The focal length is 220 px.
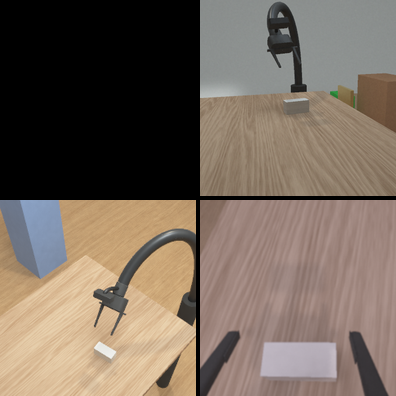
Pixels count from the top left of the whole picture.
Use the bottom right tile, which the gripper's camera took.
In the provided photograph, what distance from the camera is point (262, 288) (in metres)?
0.35

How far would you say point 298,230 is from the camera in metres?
0.39

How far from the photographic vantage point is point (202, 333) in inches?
12.94

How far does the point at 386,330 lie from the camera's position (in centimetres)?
29.0

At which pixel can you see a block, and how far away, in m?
(299, 361), 0.246 m

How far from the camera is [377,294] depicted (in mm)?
315
